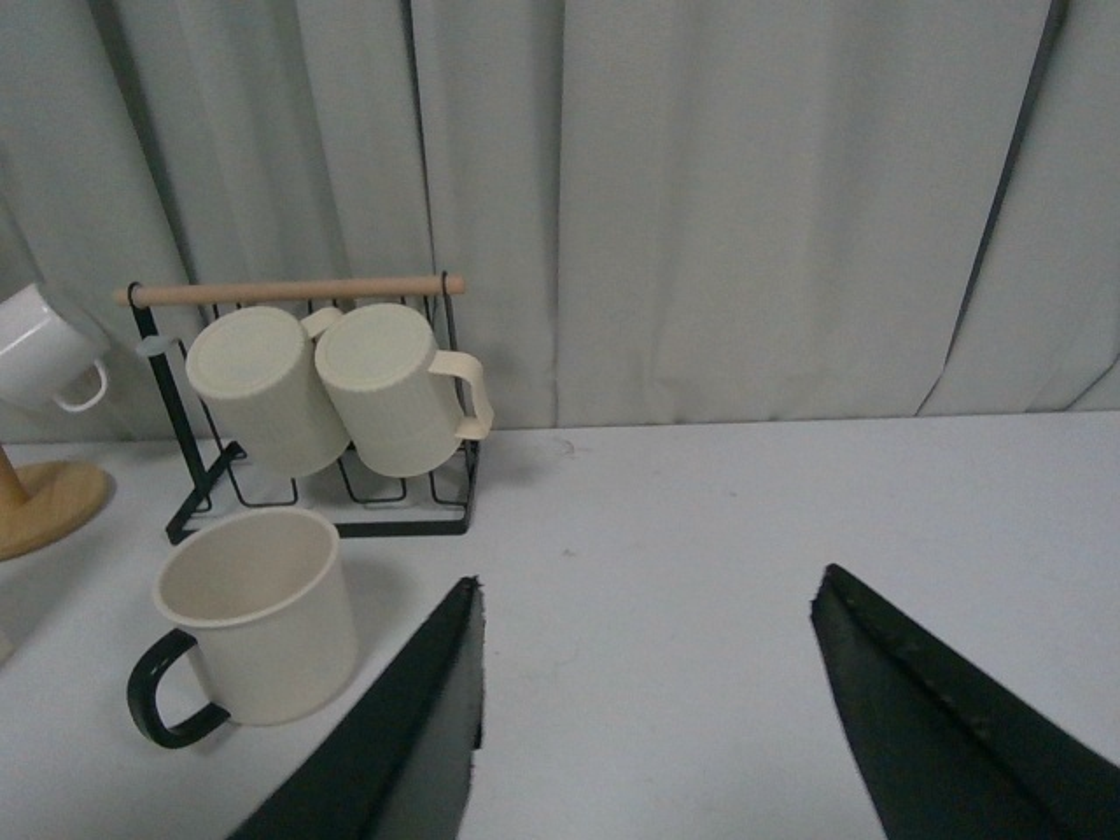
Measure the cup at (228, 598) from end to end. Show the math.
Actual size ~ 11.1 cm
Edges: (211, 528), (259, 725)
Apparent size = sqrt((259 - 211)**2 + (725 - 528)**2) = 203 px
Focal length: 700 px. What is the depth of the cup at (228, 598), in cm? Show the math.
Distance = focal length * actual size / apparent size = 700 * 11.1 / 203 = 38.3 cm
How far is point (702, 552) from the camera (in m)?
0.497
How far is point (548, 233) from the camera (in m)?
0.526
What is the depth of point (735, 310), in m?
0.567
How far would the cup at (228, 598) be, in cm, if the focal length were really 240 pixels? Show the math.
Distance = focal length * actual size / apparent size = 240 * 11.1 / 203 = 13.1 cm
